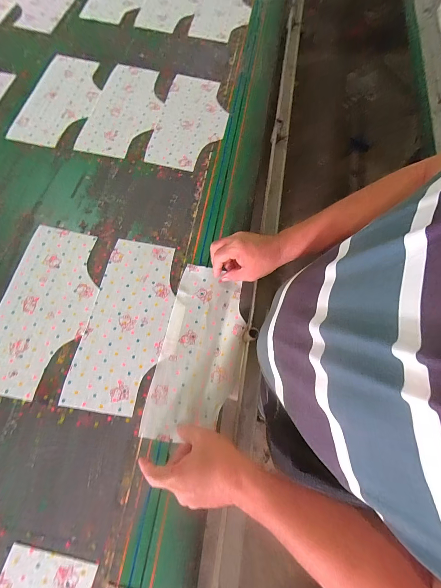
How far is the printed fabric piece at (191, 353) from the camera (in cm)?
48.3
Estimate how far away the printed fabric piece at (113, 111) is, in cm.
67.6
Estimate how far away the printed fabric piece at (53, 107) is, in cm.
67.6
